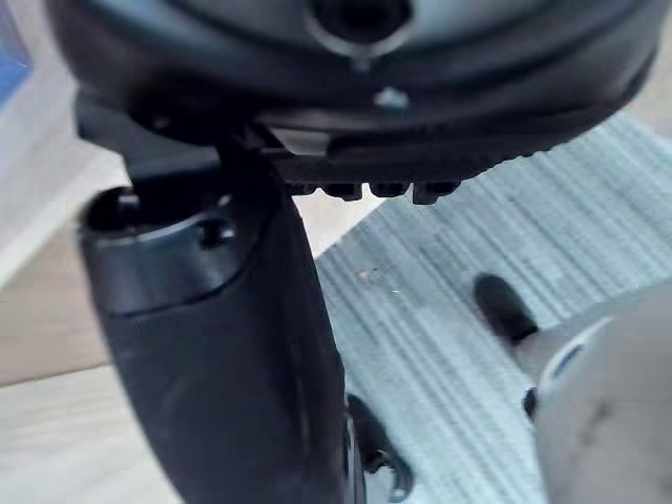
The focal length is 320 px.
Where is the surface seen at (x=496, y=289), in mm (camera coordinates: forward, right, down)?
(570, 277, 58)

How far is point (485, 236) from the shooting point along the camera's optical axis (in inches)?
23.08

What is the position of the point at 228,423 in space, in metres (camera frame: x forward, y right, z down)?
(0.049, -0.018, 0.026)

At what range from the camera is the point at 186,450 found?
50 mm

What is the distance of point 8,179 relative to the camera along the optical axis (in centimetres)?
26.5

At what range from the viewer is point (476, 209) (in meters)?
0.597

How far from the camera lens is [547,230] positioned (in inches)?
21.94

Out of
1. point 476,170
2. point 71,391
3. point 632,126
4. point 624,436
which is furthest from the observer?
point 632,126

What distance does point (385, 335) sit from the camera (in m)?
0.618

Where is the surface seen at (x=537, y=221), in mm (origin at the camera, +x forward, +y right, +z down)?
(564, 346, -64)

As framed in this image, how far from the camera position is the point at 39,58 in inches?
9.74

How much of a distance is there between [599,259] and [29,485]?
82.7cm

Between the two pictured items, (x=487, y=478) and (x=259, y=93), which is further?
(x=487, y=478)

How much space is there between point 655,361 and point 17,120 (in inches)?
19.98

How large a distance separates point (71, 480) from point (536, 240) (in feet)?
2.450

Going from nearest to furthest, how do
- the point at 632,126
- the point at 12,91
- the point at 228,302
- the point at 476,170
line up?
the point at 228,302
the point at 476,170
the point at 12,91
the point at 632,126

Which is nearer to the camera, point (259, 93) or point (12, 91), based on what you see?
point (259, 93)

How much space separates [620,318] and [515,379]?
37.7cm

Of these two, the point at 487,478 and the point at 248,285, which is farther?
the point at 487,478

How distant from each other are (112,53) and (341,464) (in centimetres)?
8.2

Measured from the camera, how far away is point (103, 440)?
0.415 metres

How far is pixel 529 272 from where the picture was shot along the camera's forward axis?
1.829ft
